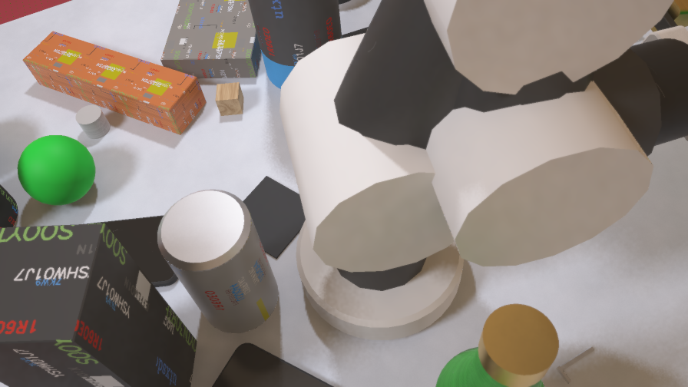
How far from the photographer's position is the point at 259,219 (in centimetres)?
55.6

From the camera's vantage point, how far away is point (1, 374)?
0.345 metres

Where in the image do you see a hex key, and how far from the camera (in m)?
[572,362], 0.460 m

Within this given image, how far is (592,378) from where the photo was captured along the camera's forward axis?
0.455 meters

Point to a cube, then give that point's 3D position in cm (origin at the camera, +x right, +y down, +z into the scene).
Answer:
(229, 99), at (-11.7, -9.7, 61.6)

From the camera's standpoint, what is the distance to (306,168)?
359 mm

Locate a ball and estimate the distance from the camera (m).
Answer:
(56, 170), 0.537 m

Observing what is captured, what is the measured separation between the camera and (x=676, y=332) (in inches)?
18.50

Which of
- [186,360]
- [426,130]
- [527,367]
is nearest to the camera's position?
[527,367]

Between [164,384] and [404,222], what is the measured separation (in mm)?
209

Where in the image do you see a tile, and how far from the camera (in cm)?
(275,215), 55.7 cm

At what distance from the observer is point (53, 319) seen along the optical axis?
1.012 ft

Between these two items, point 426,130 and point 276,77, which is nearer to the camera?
point 426,130

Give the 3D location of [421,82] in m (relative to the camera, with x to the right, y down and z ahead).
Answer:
(0.039, -0.056, 0.301)

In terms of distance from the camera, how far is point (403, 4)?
289 millimetres

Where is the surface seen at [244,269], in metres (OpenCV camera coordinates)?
(-0.070, 0.054, 0.424)

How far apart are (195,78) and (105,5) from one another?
237mm

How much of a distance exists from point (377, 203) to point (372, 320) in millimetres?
153

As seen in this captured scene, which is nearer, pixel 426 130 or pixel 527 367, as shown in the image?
pixel 527 367

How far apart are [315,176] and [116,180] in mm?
326

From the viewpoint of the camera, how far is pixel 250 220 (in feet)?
1.372
